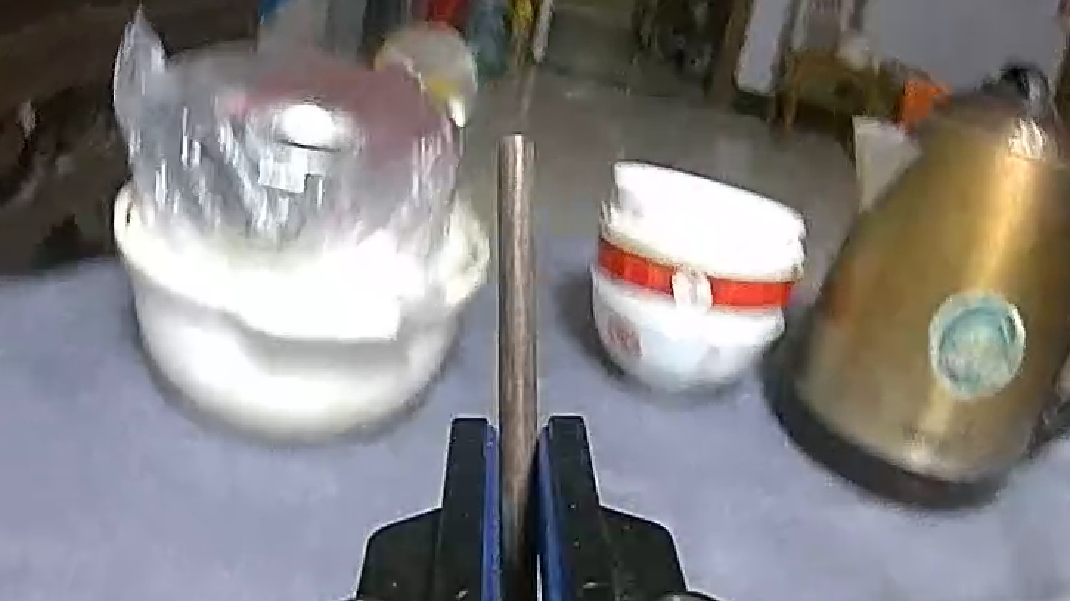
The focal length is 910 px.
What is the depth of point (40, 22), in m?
0.503
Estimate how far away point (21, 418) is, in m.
0.363
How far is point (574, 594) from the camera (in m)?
0.083
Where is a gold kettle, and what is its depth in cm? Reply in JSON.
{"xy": [917, 380], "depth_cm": 41.7}
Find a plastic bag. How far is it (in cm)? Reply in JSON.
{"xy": [269, 146], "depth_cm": 35.1}
